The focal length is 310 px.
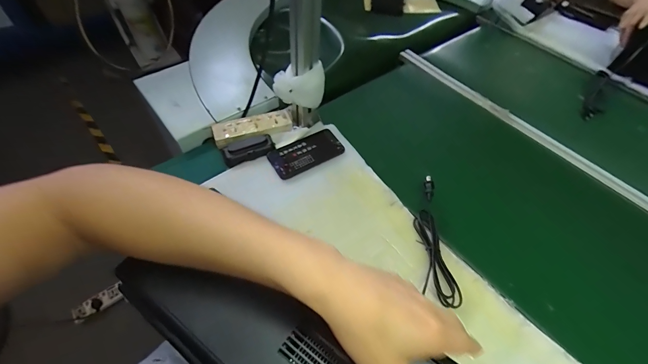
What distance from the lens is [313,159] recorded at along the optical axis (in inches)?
25.29

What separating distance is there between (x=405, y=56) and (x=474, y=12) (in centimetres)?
43.1

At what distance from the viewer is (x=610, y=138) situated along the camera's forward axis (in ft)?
3.05

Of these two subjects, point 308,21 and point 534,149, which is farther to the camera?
point 534,149

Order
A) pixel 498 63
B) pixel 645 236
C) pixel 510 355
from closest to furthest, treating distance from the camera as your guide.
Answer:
pixel 510 355 < pixel 645 236 < pixel 498 63

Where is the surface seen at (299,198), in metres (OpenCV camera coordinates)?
(-0.048, 0.032, 0.605)

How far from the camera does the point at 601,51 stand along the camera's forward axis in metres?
1.12

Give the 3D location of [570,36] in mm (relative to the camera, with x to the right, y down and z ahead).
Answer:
(925, -547, 1150)

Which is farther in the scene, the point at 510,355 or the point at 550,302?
the point at 550,302

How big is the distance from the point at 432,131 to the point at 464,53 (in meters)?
0.58

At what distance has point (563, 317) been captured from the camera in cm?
65.6

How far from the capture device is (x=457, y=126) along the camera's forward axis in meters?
0.66

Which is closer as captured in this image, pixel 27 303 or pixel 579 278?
pixel 579 278

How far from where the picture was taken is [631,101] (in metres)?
0.86

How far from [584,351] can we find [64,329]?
1.56 meters

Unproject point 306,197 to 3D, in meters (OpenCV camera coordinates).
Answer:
(-0.035, 0.030, 0.606)

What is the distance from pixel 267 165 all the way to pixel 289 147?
2.53 inches

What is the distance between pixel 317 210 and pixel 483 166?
39.9cm

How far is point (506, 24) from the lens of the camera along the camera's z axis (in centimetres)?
105.3

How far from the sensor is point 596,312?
628mm

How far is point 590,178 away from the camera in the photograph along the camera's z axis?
64.0cm

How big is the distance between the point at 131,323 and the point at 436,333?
1.34 metres

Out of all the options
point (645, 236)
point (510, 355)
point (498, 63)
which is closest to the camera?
point (510, 355)
